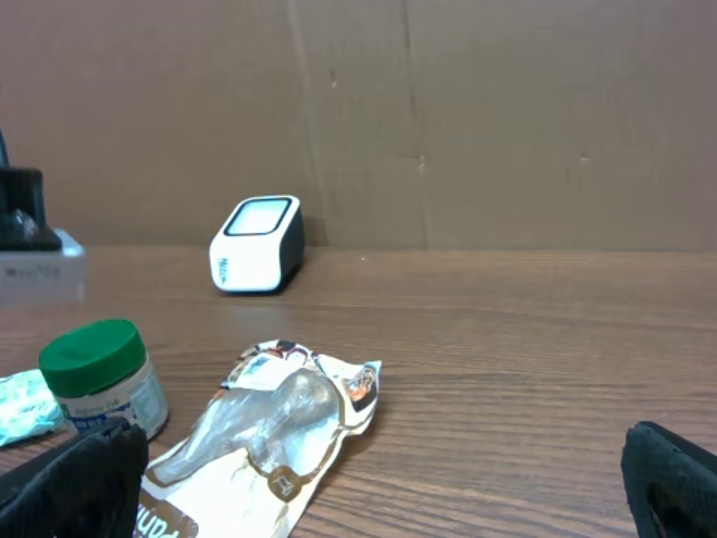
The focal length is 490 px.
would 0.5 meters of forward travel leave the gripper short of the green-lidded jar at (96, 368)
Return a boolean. false
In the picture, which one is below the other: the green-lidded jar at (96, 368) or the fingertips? In the picture, the fingertips are below the green-lidded jar at (96, 368).
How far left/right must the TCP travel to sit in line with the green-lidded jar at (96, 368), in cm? To line the gripper up with the green-lidded jar at (96, 368), it needs to move 20.5 centimeters left.
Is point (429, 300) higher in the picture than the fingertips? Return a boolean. True.
